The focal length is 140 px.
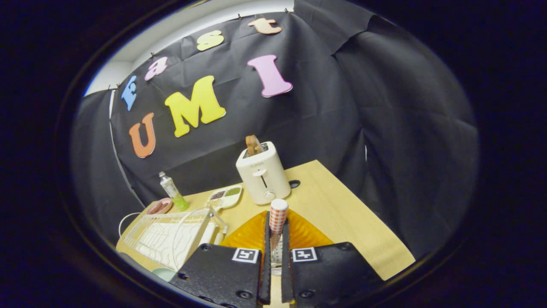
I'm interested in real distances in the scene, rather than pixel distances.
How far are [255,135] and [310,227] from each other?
631 mm

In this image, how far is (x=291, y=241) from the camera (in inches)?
3.07

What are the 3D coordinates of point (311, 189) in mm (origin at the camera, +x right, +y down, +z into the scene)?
(109, 119, 421)

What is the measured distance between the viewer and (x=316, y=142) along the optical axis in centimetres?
72.3

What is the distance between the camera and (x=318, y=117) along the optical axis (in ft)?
2.262

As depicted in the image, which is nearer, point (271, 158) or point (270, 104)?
point (271, 158)

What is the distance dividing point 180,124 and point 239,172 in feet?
1.826

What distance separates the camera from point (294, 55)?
1.887 ft

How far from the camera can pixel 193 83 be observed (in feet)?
1.833

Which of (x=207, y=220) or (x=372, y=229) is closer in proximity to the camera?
(x=372, y=229)

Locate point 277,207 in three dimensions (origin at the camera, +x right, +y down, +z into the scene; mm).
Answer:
(0, 41, 92)

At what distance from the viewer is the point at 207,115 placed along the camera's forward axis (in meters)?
0.623

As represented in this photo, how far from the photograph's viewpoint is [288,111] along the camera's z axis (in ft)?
2.193

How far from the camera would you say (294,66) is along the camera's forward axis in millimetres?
600

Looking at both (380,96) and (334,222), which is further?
(380,96)

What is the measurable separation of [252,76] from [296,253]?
78.6 cm

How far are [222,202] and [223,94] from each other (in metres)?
0.591

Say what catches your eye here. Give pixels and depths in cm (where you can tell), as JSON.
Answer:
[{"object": "green bottle", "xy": [173, 191], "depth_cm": 44.1}, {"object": "ribbed amber plate", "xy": [250, 234], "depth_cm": 8.6}, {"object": "white wire dish rack", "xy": [171, 235]}, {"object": "pink bowl", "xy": [159, 207]}, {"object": "divided snack tray", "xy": [224, 196], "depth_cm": 50.9}, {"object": "spoon", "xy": [277, 216], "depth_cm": 9.4}]
